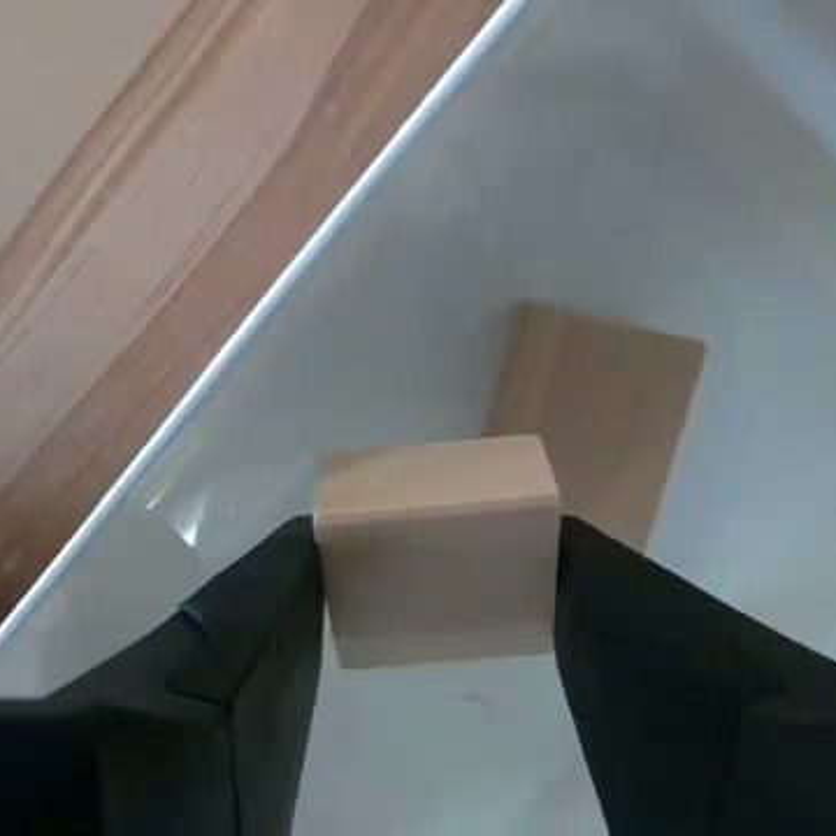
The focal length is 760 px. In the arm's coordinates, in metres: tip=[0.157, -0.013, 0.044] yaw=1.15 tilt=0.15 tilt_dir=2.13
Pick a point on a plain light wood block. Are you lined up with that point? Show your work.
Plain light wood block: at (433, 512)
Going straight down, the gripper lands at: (444, 556)
Gap right in the picture ≈ -0.004 m
Gap up in the picture ≈ 0.011 m
Picture right, in the arm's axes = (cos(yaw), sin(yaw)) = (cos(1.15), sin(1.15)) = (0.408, 0.913)
Picture up, in the arm's axes = (-sin(yaw), cos(yaw)) = (-0.913, 0.408)
Move = gap right × picture right + gap up × picture up = -0.004 × (0.408, 0.913) + 0.011 × (-0.913, 0.408) = (-0.012, 0.001) m
Target = tip + move = (0.157, -0.013) + (-0.012, 0.001) = (0.145, -0.012) m
Distance to move = √((-0.012)² + 0.001²) = 0.012 m
Lined up (within 0.02 m)? 0.012 < 0.02, so yes
